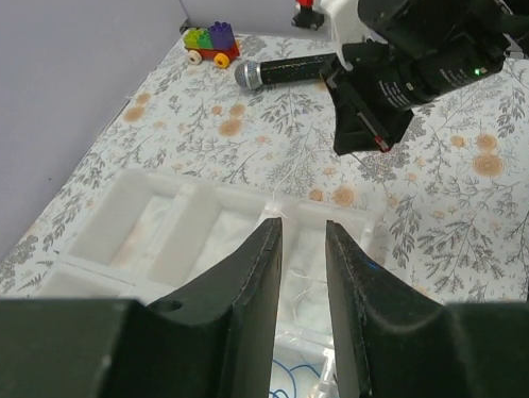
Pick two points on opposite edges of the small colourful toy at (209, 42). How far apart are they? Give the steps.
Physical span ~ 6.6 cm
Edge pixels: (206, 29), (217, 65)
Span in pixels = sqrt((217 - 206)**2 + (65 - 29)**2) = 38 px
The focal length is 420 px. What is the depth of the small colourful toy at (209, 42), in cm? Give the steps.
Distance = focal length * physical span / span in pixels = 420 * 6.6 / 38 = 72.9 cm
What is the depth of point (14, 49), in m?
0.599
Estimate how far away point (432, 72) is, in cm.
33.0
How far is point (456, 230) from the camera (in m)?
0.525
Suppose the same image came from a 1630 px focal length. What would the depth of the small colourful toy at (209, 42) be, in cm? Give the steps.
Distance = focal length * physical span / span in pixels = 1630 * 6.6 / 38 = 283.1 cm
